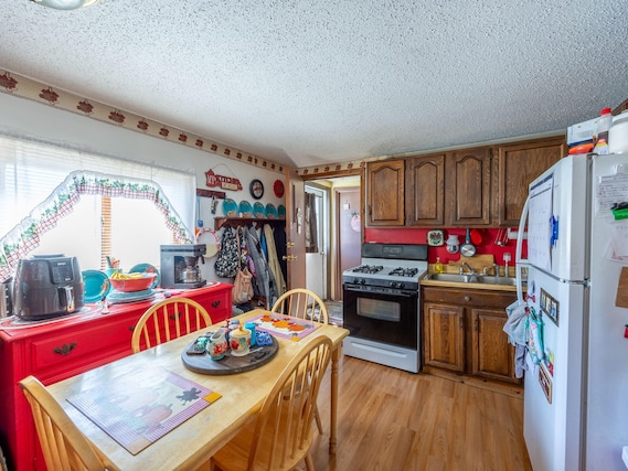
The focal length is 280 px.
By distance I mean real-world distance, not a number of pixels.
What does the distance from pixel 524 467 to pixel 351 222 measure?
3.49 metres

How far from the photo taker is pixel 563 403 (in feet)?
3.32

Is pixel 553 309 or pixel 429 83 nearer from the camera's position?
pixel 553 309

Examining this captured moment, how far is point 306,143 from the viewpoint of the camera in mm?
2766

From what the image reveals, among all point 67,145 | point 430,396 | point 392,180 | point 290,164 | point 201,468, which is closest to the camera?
point 201,468

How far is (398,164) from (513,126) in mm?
986

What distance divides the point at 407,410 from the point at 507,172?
2131mm

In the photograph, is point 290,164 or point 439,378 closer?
point 439,378

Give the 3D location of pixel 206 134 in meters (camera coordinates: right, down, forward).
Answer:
(-0.98, -0.93, 2.53)

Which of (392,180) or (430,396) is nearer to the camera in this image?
(430,396)

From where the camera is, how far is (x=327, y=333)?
1.53 metres

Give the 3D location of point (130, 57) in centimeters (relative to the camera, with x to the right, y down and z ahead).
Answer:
(-92, -89, 139)

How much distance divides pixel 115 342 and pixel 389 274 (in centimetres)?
227

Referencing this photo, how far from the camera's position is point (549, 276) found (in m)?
1.17

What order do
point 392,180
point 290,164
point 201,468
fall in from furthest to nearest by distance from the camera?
point 290,164
point 392,180
point 201,468

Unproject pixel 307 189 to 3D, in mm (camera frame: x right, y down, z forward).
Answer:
(-111, -745, 4480)

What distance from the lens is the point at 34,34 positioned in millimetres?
1230

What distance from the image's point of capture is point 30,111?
1.62 meters

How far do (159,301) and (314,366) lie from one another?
112 centimetres

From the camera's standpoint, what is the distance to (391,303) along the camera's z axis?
2612 millimetres

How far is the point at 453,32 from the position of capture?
122cm

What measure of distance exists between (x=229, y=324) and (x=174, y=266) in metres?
1.02

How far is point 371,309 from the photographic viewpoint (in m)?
2.71
